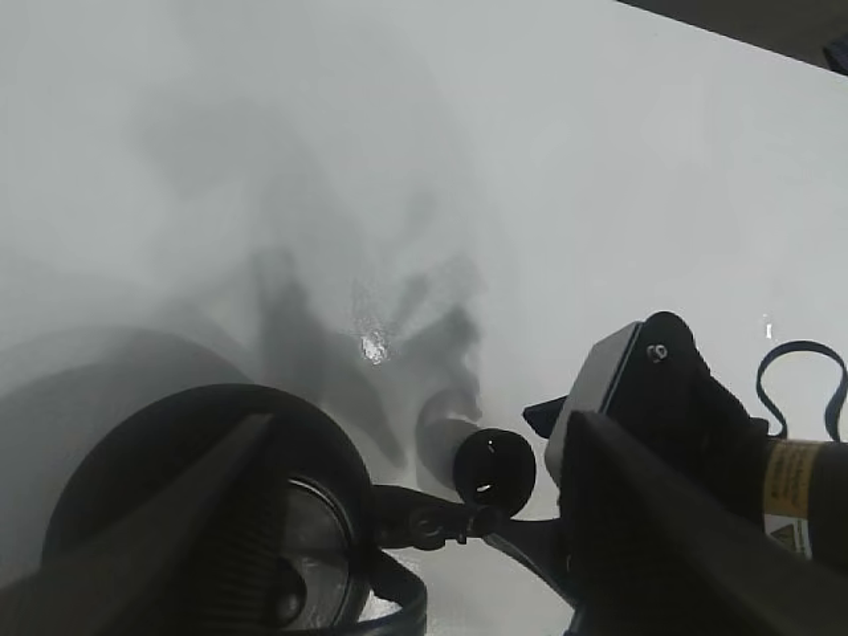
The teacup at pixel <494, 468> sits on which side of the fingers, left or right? The answer is right.
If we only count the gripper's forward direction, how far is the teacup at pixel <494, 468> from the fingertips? 0.219 meters along the approach axis.
